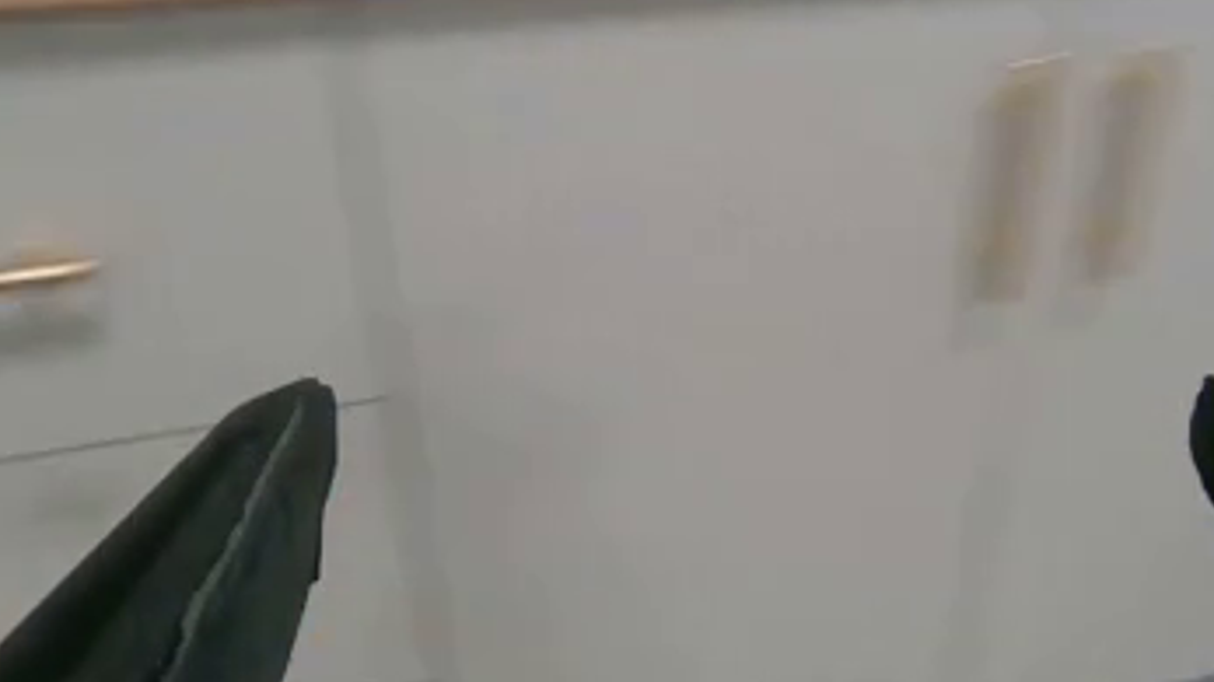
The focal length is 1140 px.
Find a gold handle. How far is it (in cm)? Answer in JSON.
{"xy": [1138, 92], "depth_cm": 73.5}
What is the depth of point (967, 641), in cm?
100.7
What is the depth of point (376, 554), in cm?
71.8
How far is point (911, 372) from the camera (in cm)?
80.5
